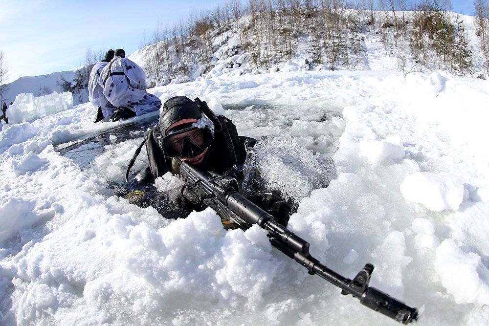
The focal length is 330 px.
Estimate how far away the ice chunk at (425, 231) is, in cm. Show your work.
Edge pixels: (425, 218), (425, 247)
Actual span ≈ 18.1 cm
Apparent span = 247 - 218 = 29 px
Distance = focal length * actual span / apparent span = 330 * 18.1 / 29 = 206.0 cm
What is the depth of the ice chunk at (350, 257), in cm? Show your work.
Edge pixels: (355, 250), (345, 263)
Actual span ≈ 9.6 cm
Apparent span = sqrt((355 - 345)^2 + (263 - 250)^2) = 16 px
Distance = focal length * actual span / apparent span = 330 * 9.6 / 16 = 198.0 cm
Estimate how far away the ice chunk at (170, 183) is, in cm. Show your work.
Edge pixels: (156, 190), (180, 178)
Actual span ≈ 30.3 cm
Apparent span = sqrt((180 - 156)^2 + (190 - 178)^2) = 27 px
Distance = focal length * actual span / apparent span = 330 * 30.3 / 27 = 370.3 cm
